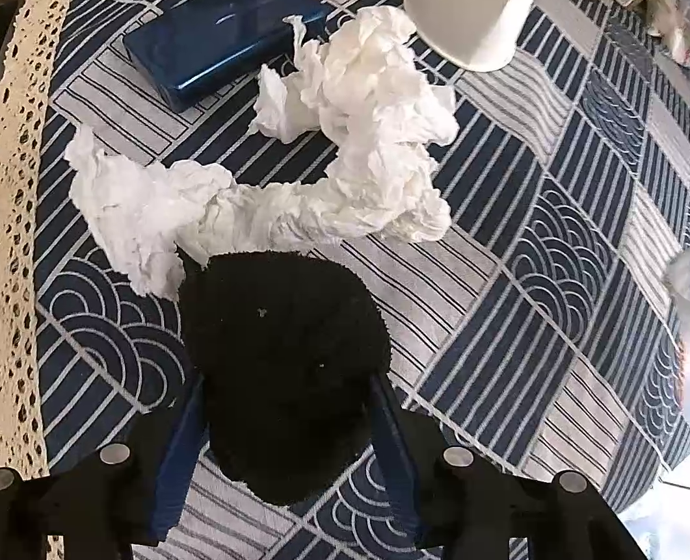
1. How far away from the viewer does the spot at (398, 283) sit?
Roughly 6.8 in
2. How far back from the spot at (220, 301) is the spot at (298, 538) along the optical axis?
Roughly 1.4 in
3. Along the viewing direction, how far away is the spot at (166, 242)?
Roughly 4.5 in
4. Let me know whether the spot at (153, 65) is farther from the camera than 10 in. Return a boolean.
False
